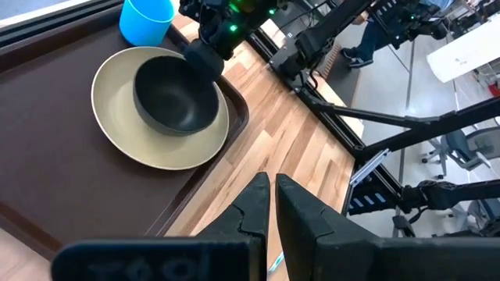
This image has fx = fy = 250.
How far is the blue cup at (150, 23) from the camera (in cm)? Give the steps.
True span ≈ 9.9 cm
Edge pixels: (119, 23), (170, 23)
Span in pixels = 170 − 119 = 51 px
Distance from the camera = focal length × true span ÷ span in pixels = 250 × 9.9 ÷ 51 = 48.5 cm
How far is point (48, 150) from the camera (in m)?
0.365
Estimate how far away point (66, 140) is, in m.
0.383
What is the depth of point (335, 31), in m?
0.601
